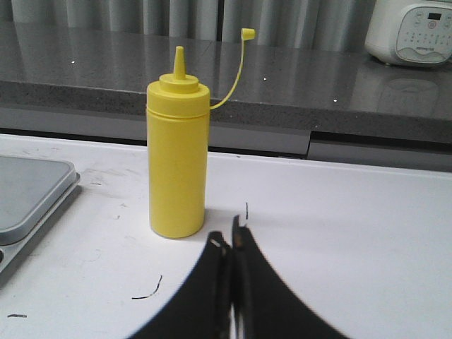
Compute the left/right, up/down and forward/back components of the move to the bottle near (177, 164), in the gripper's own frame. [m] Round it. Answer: 0.05 meters left, then 0.05 meters down, then 0.22 meters forward
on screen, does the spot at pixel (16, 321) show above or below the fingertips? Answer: below
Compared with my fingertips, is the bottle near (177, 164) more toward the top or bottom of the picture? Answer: top
